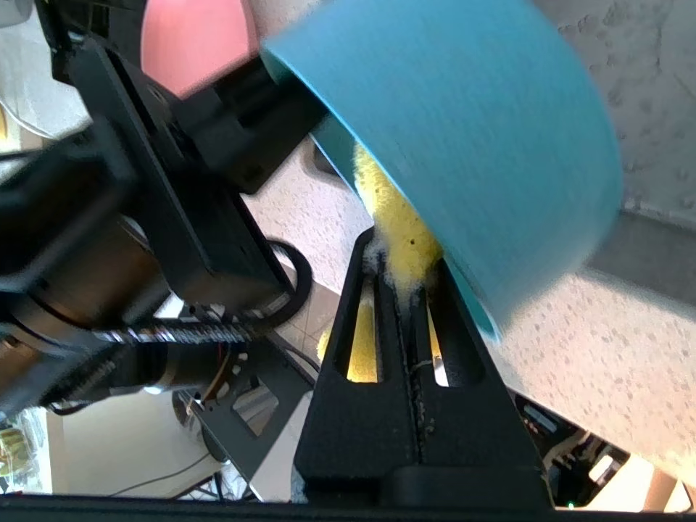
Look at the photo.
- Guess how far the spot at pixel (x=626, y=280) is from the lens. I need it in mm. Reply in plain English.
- In camera coordinates, the spot at pixel (x=626, y=280) has a depth of 287 millimeters.
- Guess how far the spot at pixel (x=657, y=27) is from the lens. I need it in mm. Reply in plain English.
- In camera coordinates, the spot at pixel (x=657, y=27) has a depth of 415 millimeters.
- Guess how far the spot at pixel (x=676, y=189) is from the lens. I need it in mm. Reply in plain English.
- In camera coordinates, the spot at pixel (x=676, y=189) has a depth of 431 millimeters.
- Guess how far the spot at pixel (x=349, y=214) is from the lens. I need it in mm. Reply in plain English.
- In camera coordinates, the spot at pixel (x=349, y=214) has a depth of 418 millimeters.
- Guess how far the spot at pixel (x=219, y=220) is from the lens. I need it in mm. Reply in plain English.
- In camera coordinates, the spot at pixel (x=219, y=220) has a depth of 160 millimeters.
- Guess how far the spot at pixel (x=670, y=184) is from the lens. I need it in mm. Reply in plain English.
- In camera coordinates, the spot at pixel (x=670, y=184) has a depth of 433 millimeters.
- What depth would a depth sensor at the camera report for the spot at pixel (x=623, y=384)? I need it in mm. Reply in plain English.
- The spot at pixel (x=623, y=384) sits 292 millimeters from the camera.
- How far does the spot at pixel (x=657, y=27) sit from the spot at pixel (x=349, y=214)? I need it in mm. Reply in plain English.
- The distance of the spot at pixel (x=349, y=214) from the spot at pixel (x=657, y=27) is about 324 millimeters.
